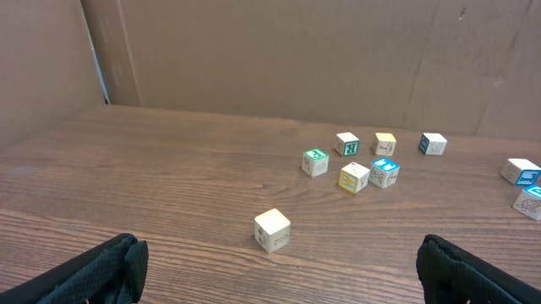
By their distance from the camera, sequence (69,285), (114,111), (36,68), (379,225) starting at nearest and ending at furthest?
(69,285) → (379,225) → (36,68) → (114,111)

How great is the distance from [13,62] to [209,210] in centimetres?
48.6

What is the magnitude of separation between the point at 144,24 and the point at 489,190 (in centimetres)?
73.0

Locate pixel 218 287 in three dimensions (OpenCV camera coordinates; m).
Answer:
(-0.052, 0.130, 0.264)

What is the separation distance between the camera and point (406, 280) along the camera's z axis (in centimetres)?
27.4

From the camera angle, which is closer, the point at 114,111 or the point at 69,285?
the point at 69,285

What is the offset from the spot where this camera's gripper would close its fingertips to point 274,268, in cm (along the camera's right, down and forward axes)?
(0.4, 8.6, 18.8)

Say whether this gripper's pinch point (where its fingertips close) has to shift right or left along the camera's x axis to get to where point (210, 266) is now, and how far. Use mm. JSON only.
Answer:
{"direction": "left", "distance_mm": 62}

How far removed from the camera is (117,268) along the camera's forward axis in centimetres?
8.3

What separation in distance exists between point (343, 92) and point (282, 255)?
1.320 feet

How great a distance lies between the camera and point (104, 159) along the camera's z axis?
0.46m

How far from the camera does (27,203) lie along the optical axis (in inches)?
14.24

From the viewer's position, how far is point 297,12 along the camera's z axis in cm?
53.4

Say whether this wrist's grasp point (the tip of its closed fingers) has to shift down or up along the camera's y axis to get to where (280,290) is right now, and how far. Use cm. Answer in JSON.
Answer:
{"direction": "down", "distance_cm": 9.8}

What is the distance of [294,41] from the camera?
0.56 metres

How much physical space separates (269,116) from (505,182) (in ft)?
1.50

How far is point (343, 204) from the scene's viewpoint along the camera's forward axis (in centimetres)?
37.3

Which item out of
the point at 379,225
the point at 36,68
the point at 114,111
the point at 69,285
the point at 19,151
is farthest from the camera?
the point at 114,111

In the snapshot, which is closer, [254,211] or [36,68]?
[254,211]

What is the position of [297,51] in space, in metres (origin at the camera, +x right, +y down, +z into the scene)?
(0.054, -0.211, 0.569)

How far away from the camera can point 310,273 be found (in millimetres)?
280

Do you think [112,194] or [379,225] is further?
[112,194]

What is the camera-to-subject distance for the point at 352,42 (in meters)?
0.54

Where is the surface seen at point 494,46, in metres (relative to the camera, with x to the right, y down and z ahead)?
(0.403, -0.193, 0.492)

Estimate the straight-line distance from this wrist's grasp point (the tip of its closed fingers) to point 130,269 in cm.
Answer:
4.6

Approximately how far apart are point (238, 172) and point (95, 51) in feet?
1.72

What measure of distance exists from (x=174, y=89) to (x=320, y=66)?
35.6cm
